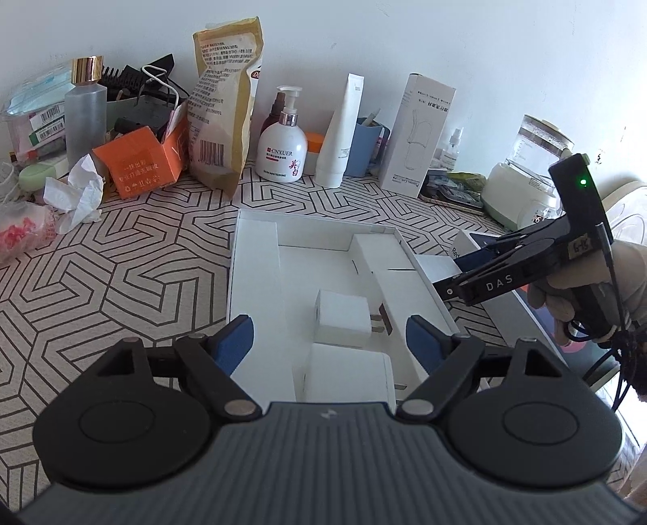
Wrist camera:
**camera to the small white charger located at x=342, y=315 distance pls
Answer in cm.**
22.3cm

**Is there a snack bag in this image? Write 1 for yes and 0 for no.**
1

**what depth is the white tube located at x=342, y=133 at
Answer in cm.**
41.9cm

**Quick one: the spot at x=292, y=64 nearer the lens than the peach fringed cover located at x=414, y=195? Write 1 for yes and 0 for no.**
There isn't a peach fringed cover in this view.

**Give the pixel coordinates of the lotion pump bottle.**
x=282, y=149

